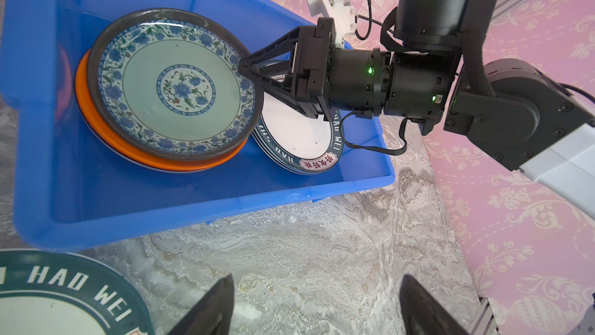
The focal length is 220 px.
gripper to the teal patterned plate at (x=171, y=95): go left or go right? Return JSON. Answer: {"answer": "left"}
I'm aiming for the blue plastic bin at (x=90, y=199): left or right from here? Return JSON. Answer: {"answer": "left"}
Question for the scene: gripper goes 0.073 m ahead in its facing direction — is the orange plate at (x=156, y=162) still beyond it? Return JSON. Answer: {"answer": true}
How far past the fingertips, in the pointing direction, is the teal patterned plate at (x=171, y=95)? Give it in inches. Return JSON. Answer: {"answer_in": 7.0}
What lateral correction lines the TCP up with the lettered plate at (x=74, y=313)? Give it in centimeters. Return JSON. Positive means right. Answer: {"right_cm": -17.5}
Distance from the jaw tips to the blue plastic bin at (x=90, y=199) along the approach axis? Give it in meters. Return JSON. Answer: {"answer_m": 0.096}
